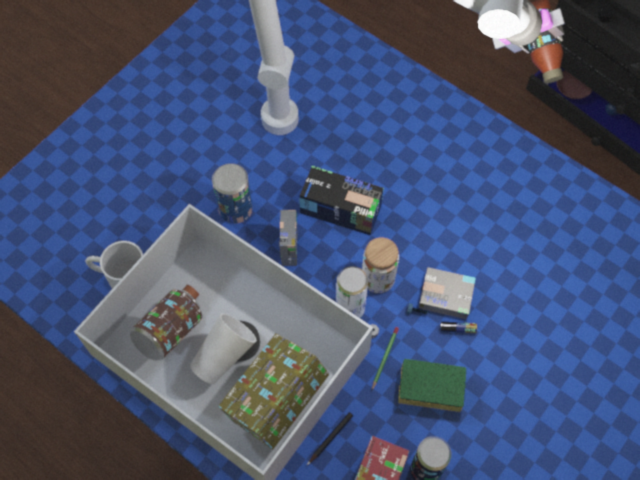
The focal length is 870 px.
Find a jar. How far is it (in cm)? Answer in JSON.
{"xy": [380, 264], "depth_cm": 151.0}
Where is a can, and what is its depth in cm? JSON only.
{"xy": [232, 193], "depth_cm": 157.1}
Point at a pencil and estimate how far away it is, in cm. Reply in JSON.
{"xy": [331, 437], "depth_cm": 148.5}
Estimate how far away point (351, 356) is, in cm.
143.5
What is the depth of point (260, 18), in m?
1.474
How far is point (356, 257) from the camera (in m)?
1.646
